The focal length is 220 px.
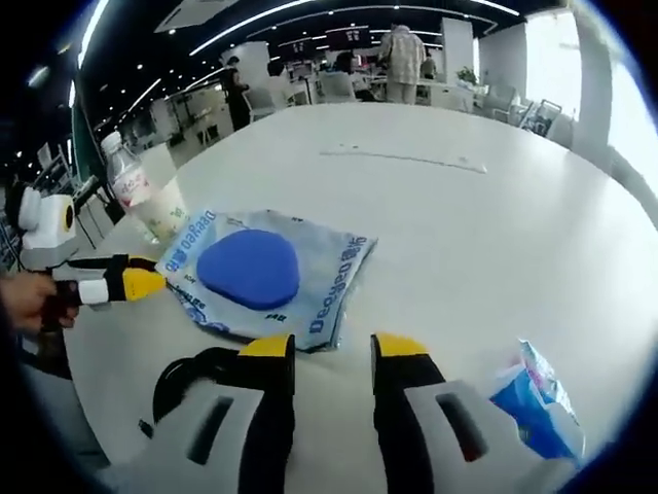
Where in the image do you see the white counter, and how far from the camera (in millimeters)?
(463, 206), 222 millimeters

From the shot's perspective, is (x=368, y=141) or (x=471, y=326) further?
(x=368, y=141)

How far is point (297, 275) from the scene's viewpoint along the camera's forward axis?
16.9cm

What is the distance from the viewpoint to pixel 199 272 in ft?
0.595

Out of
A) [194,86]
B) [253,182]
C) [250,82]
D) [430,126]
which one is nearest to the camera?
[253,182]

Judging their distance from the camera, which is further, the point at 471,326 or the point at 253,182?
the point at 253,182

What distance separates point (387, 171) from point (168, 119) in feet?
19.401

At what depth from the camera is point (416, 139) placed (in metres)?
0.392

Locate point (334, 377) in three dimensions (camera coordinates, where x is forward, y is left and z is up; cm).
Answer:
(11.9, -0.2, -8.5)

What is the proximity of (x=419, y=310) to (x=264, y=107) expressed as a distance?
2956 millimetres

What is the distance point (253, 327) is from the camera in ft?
0.463

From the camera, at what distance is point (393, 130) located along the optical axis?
44.7cm

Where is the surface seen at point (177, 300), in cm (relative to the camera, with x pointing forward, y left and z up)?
(17.4, 15.6, -5.8)

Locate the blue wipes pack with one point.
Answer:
[269,274]

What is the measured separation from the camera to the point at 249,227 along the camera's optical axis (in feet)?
0.705

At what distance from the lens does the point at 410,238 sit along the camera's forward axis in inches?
7.75

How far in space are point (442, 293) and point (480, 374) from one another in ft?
0.232

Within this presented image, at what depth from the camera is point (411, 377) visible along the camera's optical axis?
6.9 centimetres

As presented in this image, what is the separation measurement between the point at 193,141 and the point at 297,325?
18.423ft
